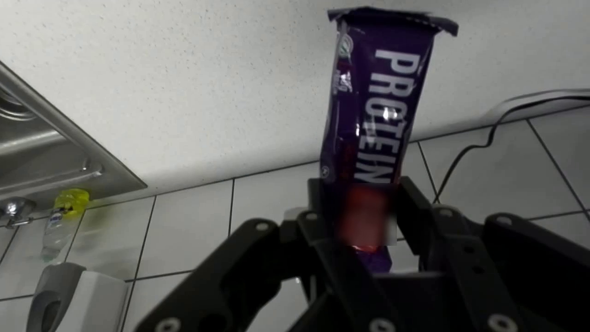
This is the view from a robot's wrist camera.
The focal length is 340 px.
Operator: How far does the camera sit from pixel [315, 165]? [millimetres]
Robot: That's 724 mm.
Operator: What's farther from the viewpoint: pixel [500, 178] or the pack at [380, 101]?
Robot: Pixel [500, 178] sits farther back.
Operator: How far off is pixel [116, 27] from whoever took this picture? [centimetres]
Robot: 46 cm or so.
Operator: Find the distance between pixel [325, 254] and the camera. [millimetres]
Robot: It's about 97 mm away.
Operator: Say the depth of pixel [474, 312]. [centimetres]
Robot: Its depth is about 7 cm.
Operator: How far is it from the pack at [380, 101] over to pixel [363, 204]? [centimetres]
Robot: They're about 5 cm apart.
